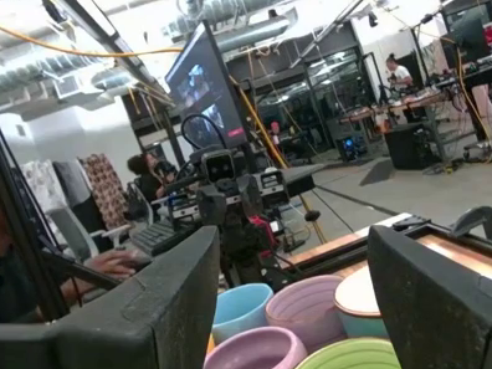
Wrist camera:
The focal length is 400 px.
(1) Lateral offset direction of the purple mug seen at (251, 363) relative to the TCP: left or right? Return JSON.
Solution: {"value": "left"}
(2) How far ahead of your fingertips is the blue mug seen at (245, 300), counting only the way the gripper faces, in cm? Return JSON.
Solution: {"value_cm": 30.0}
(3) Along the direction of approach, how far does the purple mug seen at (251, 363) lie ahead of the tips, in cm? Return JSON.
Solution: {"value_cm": 16.6}
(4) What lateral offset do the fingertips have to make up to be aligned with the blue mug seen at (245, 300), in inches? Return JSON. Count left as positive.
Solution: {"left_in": 1.2}
